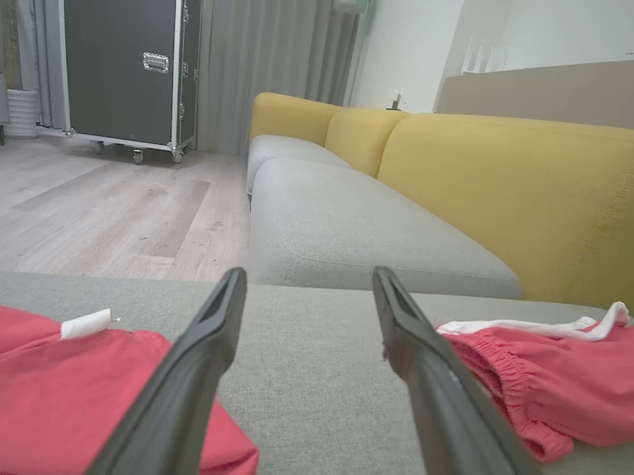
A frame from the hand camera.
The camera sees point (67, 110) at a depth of 2.1 meters.
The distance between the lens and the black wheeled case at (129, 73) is 2.1 meters.
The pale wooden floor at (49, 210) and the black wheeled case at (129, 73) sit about 1.2 meters from each other.
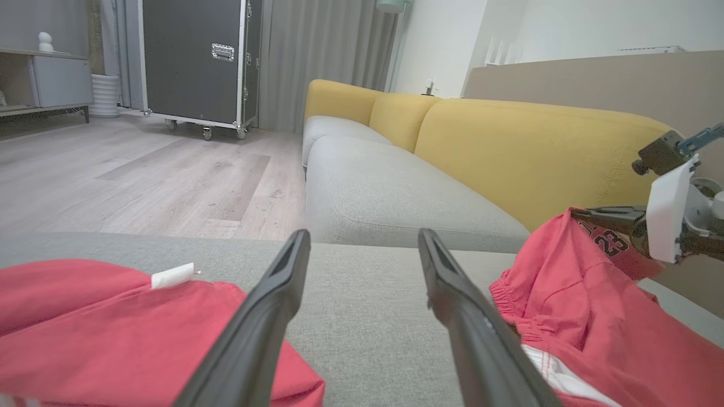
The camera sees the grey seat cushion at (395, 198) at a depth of 0.7 meters.
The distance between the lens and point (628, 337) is 0.2 meters.
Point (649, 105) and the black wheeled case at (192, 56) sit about 2.6 meters from each other.
